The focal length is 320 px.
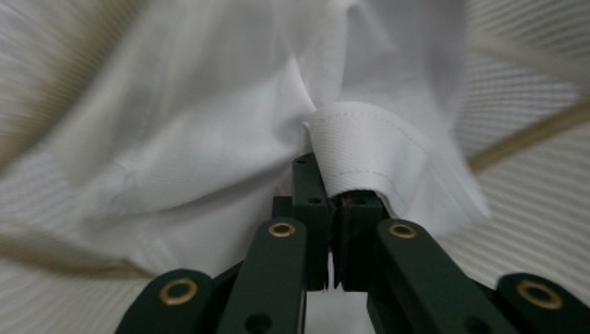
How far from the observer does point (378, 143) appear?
0.096m

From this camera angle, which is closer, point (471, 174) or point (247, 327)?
point (247, 327)

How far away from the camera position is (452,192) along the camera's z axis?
145mm

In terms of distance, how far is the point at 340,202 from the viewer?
8.5cm

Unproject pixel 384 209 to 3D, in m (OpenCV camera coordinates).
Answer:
(0.024, 0.011, 0.084)

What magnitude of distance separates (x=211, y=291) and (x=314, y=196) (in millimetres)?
36

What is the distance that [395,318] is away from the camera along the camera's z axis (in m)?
0.066

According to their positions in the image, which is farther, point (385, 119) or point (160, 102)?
point (160, 102)

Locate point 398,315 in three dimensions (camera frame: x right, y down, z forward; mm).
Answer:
(22, 31, 66)

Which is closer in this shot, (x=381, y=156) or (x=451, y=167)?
(x=381, y=156)

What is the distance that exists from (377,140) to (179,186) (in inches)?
3.75

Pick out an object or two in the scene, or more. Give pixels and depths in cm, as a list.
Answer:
- cloth (362, 145): 9.4 cm

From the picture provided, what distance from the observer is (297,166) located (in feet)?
0.339

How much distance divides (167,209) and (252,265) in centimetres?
10.3

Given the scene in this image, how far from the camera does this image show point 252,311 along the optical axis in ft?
0.168

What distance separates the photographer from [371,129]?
0.323 ft

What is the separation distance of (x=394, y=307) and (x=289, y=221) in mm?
29

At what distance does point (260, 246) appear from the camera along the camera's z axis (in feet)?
0.220
